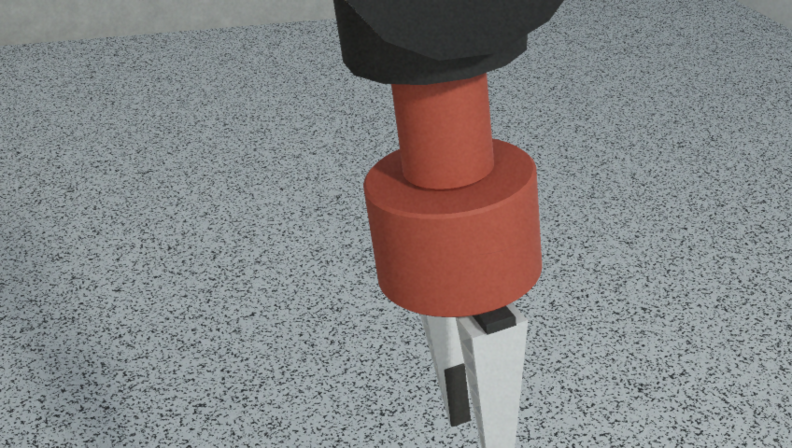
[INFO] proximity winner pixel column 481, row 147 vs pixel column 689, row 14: Pixel column 481, row 147
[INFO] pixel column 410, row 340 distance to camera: 205 centimeters
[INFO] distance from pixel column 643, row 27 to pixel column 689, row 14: 27 centimeters
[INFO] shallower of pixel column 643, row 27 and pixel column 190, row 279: Pixel column 190, row 279
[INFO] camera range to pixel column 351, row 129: 300 centimeters
